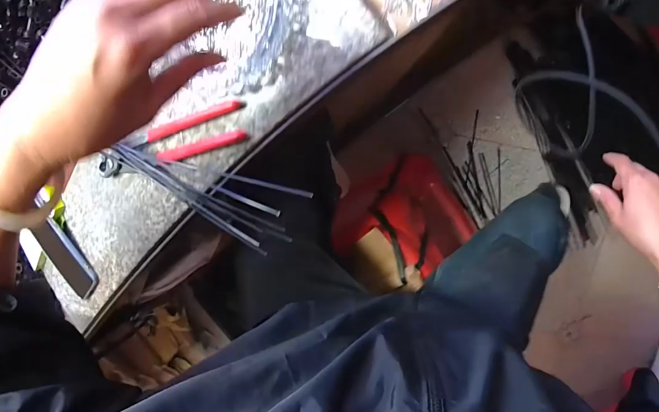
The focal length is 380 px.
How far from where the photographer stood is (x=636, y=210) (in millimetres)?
275

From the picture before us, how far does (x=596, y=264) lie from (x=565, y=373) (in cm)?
47.8

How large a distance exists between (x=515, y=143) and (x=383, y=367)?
2.970 feet

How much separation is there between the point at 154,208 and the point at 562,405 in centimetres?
42.2

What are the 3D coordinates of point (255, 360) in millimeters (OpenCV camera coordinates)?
(-55, 107, 247)

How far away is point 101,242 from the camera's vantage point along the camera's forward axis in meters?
0.424

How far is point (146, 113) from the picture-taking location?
164 mm

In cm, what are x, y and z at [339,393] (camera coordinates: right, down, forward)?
(0.2, 11.5, 21.3)

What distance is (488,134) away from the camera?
971 millimetres

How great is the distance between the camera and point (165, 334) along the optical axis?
1348 millimetres

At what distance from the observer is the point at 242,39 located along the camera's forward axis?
28.7cm

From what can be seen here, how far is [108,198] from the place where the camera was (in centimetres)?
39.8

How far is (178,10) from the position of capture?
5.58 inches

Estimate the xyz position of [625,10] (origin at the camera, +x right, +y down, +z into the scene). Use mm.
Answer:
(271, -189, 239)

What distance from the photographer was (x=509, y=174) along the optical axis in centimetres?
98.7
